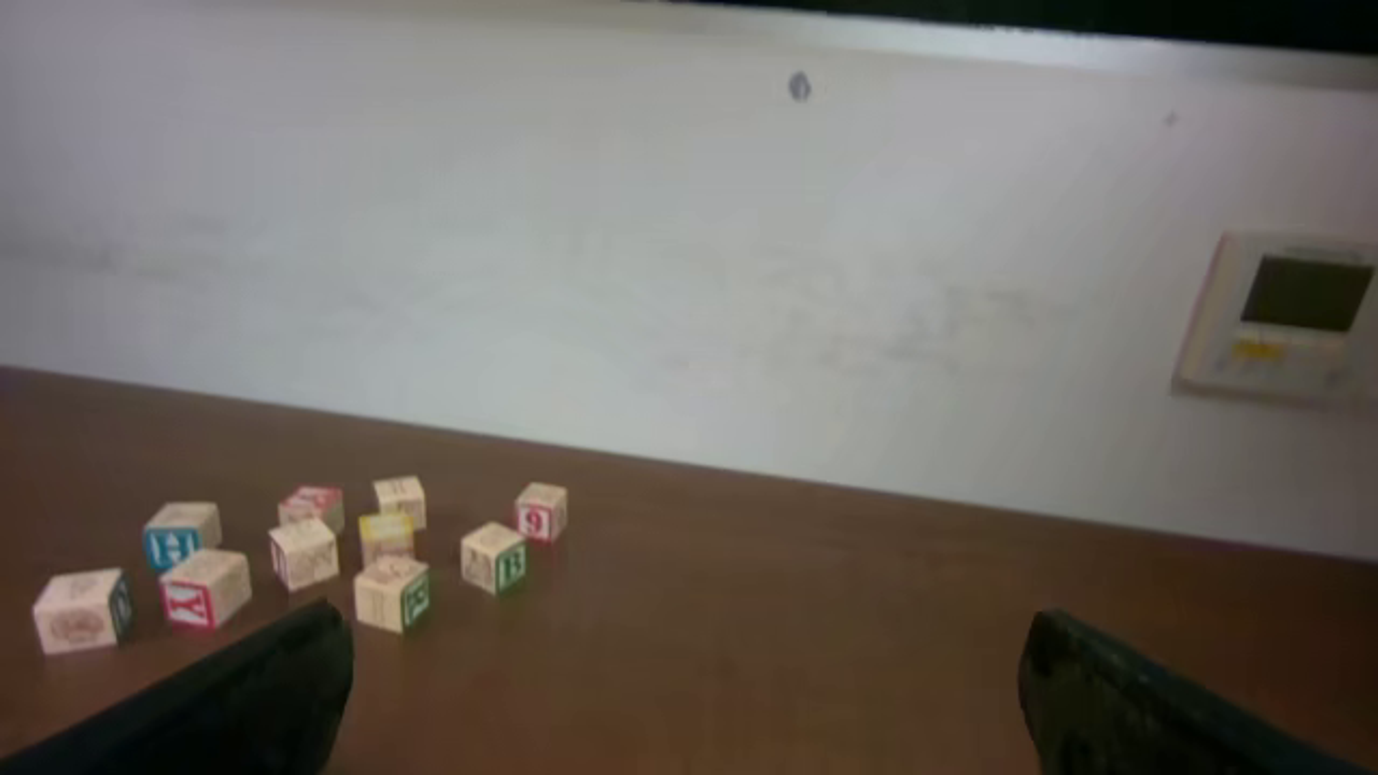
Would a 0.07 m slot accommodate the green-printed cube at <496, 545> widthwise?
yes
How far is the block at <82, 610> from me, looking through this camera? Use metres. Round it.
0.36
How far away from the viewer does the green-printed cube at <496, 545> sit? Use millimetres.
445
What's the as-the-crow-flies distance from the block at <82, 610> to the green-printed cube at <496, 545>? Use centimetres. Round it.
21
